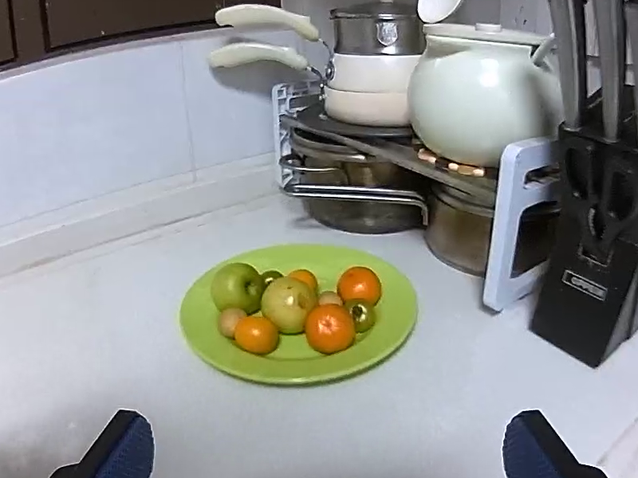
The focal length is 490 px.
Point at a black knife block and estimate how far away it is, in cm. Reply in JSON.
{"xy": [593, 299], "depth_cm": 37.3}
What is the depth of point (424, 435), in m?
0.341
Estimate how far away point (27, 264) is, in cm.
56.3
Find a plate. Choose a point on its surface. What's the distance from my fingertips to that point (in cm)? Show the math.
Where the fingertips would meet: at (332, 409), depth ≈ 12.9 cm
Plate: at (292, 365), depth ≈ 39.4 cm
Ahead = object depth - fingertip depth = 39.4 - 12.9 = 26.5 cm
Right of the fingertips ≈ -3.0 cm
Down from the fingertips ≈ 3.7 cm
Total distance = √(ahead² + right² + down²) = √(26.5² + (-3.0)² + 3.7²) = 26.9 cm
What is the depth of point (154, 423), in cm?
35.2
